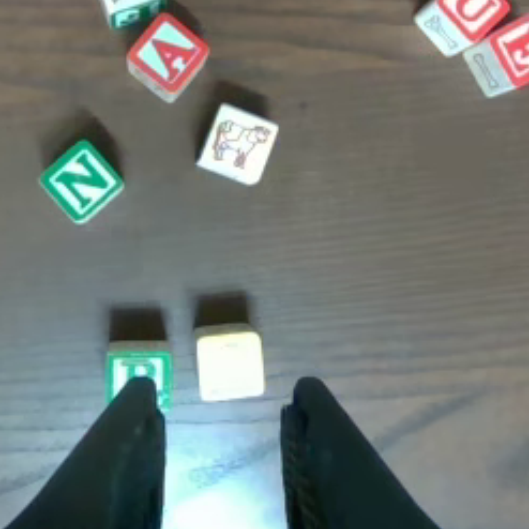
The red-lettered cube at 472,7: which way does the green-edged cube at 80,180 have to move to get there, right or left?
Right.
To land on the red-lettered cube at 472,7, should the green-edged cube at 80,180 move up or down on screen?
Up.
Does the green-edged cube at 80,180 measure wider than 5 centimeters?
Nope.
